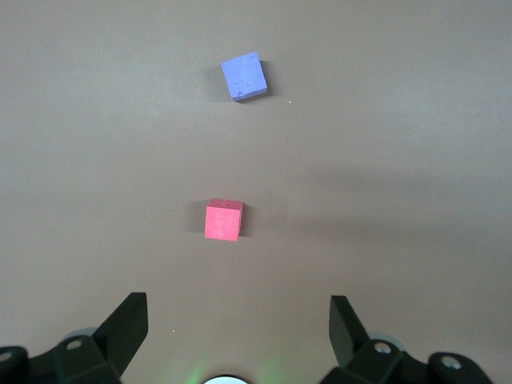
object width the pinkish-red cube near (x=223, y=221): 65 millimeters.
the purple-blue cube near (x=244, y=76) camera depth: 499 millimeters.
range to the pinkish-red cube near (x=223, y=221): 551 millimeters.
